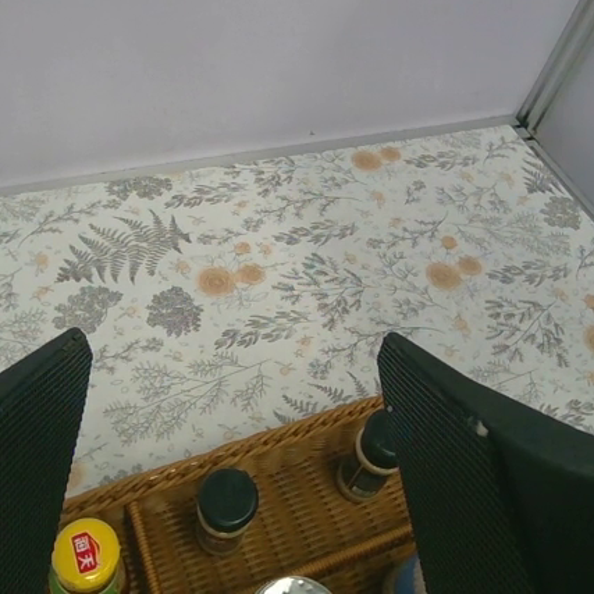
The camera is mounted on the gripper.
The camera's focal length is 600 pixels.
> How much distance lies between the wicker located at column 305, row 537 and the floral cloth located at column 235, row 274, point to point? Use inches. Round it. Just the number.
11
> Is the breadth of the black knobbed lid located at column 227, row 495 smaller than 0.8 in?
no
